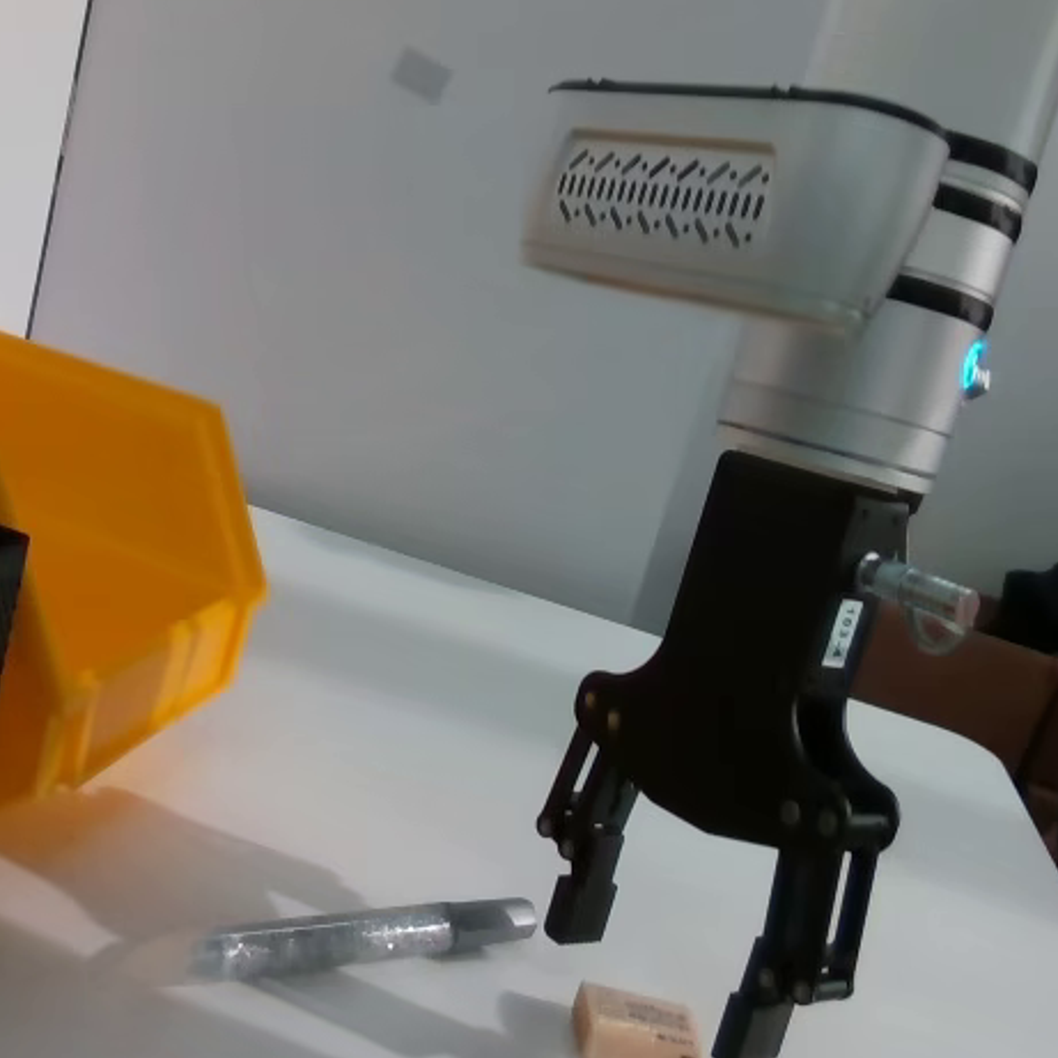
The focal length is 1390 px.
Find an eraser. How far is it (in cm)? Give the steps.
Location: (634, 1022)
Endpoints: (572, 1021), (694, 1021)
Size in pixels = 694 - 572 = 122 px
Physical size ~ 3.5 cm
Depth = focal length * physical size / size in pixels = 1390 * 3.5 / 122 = 39.9 cm
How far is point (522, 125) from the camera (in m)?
0.766
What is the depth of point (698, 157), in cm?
29.8
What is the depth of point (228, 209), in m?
0.803
